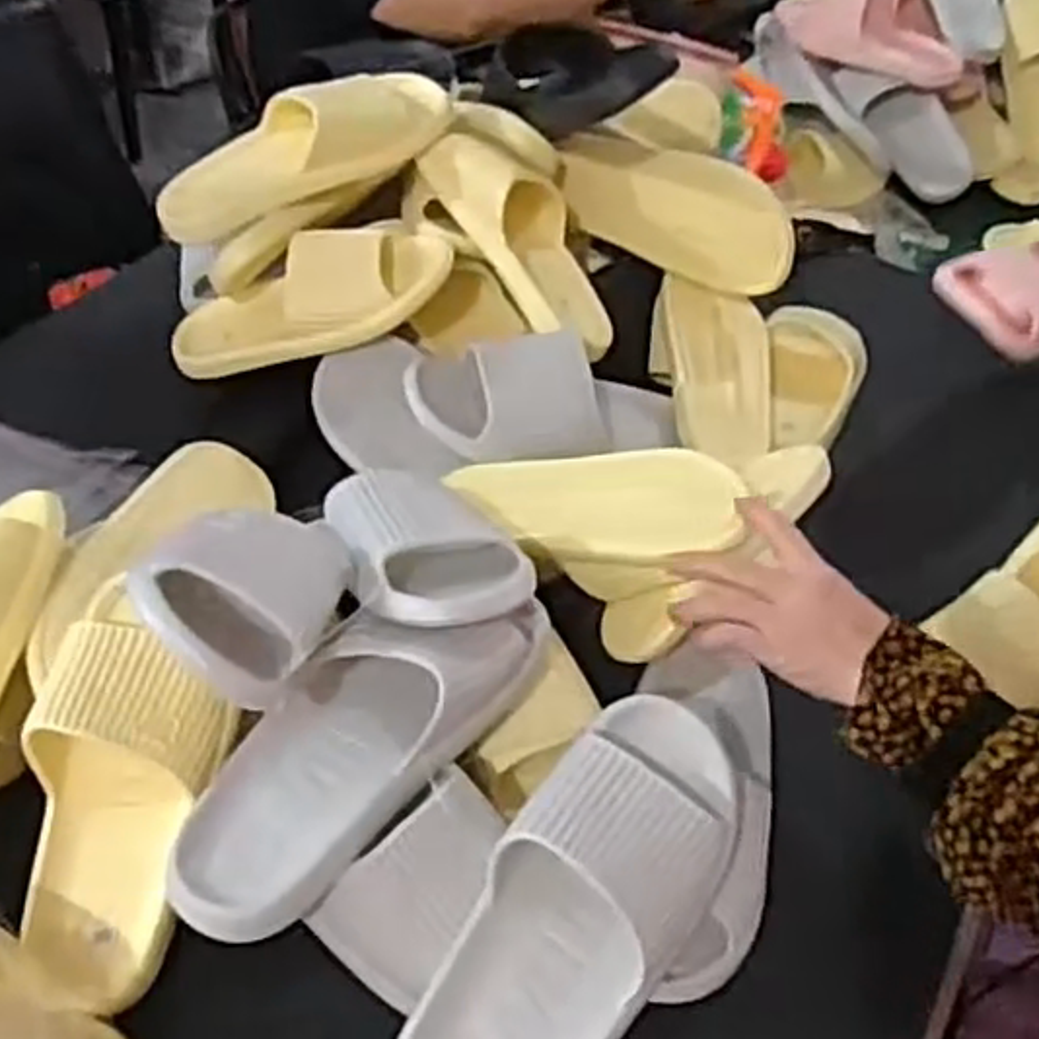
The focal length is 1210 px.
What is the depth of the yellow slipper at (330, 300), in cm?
100.6
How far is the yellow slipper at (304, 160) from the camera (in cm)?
103.8
